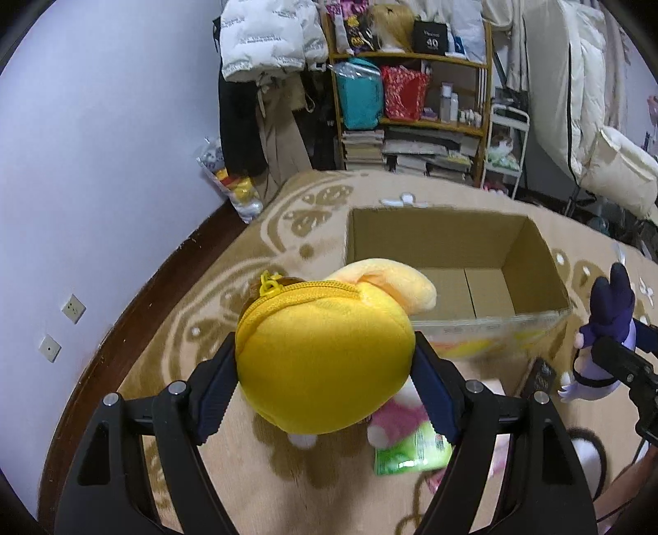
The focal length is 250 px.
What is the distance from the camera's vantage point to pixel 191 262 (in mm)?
1135

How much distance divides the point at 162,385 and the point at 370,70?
3.848ft

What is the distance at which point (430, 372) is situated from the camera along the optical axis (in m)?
0.080

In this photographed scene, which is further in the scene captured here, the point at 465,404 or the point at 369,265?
the point at 369,265

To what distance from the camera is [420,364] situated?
9.0 cm

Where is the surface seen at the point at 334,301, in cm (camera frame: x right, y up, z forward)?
(0.3, -1.2, 9.2)

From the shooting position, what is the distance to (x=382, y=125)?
101.2cm

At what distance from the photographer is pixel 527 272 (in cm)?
25.1

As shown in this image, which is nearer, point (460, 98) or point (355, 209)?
point (355, 209)

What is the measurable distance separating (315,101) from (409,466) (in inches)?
52.19

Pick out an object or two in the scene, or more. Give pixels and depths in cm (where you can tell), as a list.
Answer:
- green packet (411, 453): 17.7 cm
- yellow zip plush pouch (324, 353): 9.0 cm
- crowded shelf (411, 103): 86.8 cm
- pink-and-white plush (399, 419): 16.4 cm
- purple doll (604, 329)

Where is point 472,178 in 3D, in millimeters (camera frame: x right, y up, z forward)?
(720, 440, 1035)

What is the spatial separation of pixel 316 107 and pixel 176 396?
4.230 feet

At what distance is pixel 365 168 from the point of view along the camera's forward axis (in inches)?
44.92

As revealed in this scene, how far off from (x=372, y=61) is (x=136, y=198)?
3.718 feet

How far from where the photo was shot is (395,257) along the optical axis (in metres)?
0.332

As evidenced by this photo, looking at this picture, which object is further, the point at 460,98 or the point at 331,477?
the point at 460,98

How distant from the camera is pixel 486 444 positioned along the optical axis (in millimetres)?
44
